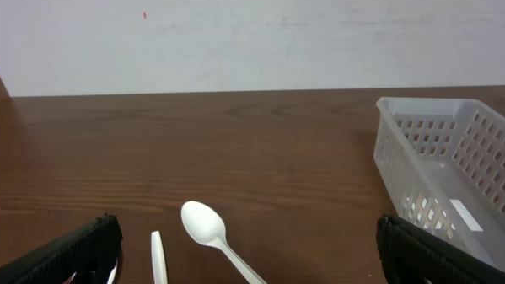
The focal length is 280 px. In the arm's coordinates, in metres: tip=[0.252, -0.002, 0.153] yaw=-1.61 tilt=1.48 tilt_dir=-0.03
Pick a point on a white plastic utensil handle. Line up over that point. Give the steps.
White plastic utensil handle: pixel (158, 254)
Spot straight below the gripper: below the picture
Gap right in the picture ≈ -0.090 m
Gap up in the picture ≈ 0.105 m
Picture right, in the arm's axes = (cos(yaw), sin(yaw)) = (cos(-1.61), sin(-1.61)) = (-0.039, -0.999)
Picture up, in the arm's axes = (-sin(yaw), cos(yaw)) = (0.999, -0.039)
Move = gap right × picture right + gap up × picture up = -0.090 × (-0.039, -0.999) + 0.105 × (0.999, -0.039) = (0.108, 0.086) m
Target = tip + move = (0.252, -0.002) + (0.108, 0.086) = (0.360, 0.084) m
Length of the move = √(0.108² + 0.086²) = 0.138 m
Lined up before moving (within 0.02 m)? 0.138 ≥ 0.02, so no
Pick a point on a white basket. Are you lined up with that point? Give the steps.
White basket: pixel (444, 153)
Spot straight below the gripper: below the picture
Gap right in the picture ≈ 0.262 m
Gap up in the picture ≈ 0.234 m
Picture right, in the arm's axes = (cos(yaw), sin(yaw)) = (cos(-1.61), sin(-1.61)) = (-0.039, -0.999)
Picture up, in the arm's axes = (-sin(yaw), cos(yaw)) = (0.999, -0.039)
Move = gap right × picture right + gap up × picture up = 0.262 × (-0.039, -0.999) + 0.234 × (0.999, -0.039) = (0.224, -0.271) m
Target = tip + move = (0.252, -0.002) + (0.224, -0.271) = (0.476, -0.273) m
Length of the move = √(0.224² + (-0.271)²) = 0.352 m
Lined up (within 0.02 m)? 0.352 ≥ 0.02, so no
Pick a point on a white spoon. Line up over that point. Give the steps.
White spoon: pixel (201, 220)
Spot straight below the gripper: below the picture
Gap right in the picture ≈ -0.052 m
Gap up in the picture ≈ 0.143 m
Picture right, in the arm's axes = (cos(yaw), sin(yaw)) = (cos(-1.61), sin(-1.61)) = (-0.039, -0.999)
Picture up, in the arm's axes = (-sin(yaw), cos(yaw)) = (0.999, -0.039)
Move = gap right × picture right + gap up × picture up = -0.052 × (-0.039, -0.999) + 0.143 × (0.999, -0.039) = (0.145, 0.046) m
Target = tip + move = (0.252, -0.002) + (0.145, 0.046) = (0.397, 0.044) m
Length of the move = √(0.145² + 0.046²) = 0.152 m
Lined up before moving (within 0.02 m)? 0.152 ≥ 0.02, so no
